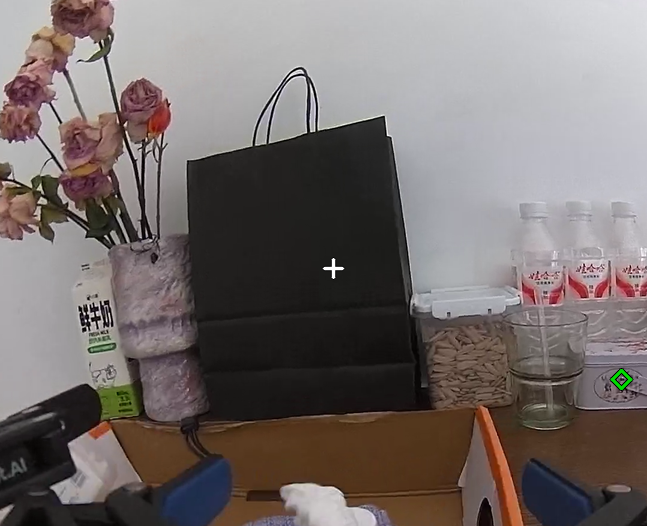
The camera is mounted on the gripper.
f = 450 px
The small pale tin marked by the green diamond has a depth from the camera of 37.4 centimeters.
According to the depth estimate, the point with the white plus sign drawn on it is 47.4 centimeters from the camera.
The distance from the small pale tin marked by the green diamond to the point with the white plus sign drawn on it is 32.8 centimeters.
